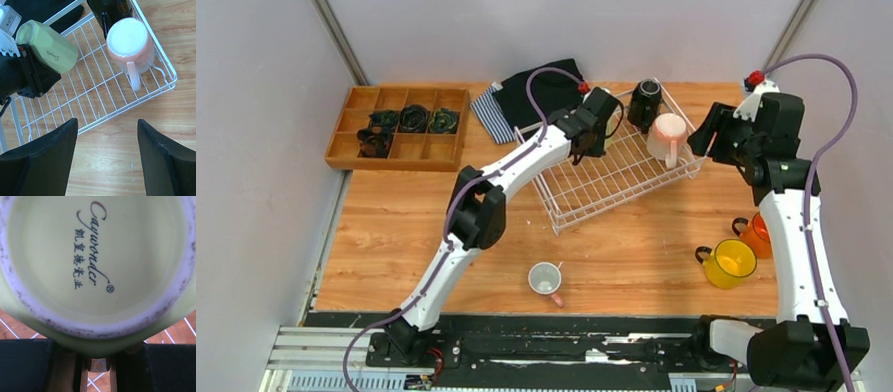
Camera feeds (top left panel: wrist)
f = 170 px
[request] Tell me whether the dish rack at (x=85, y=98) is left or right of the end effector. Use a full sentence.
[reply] Compared with the jaws, the dish rack at (x=85, y=98) is off to the left.
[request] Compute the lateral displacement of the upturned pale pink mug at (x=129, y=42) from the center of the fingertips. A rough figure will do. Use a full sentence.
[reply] The off-center distance of the upturned pale pink mug at (x=129, y=42) from the gripper centerline is 3 cm to the right.
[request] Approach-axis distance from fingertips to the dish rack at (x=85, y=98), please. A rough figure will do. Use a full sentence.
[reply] Along the gripper's pointing direction, the dish rack at (x=85, y=98) lies ahead of the fingertips by 21 cm.
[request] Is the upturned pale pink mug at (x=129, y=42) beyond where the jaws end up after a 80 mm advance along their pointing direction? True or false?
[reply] true
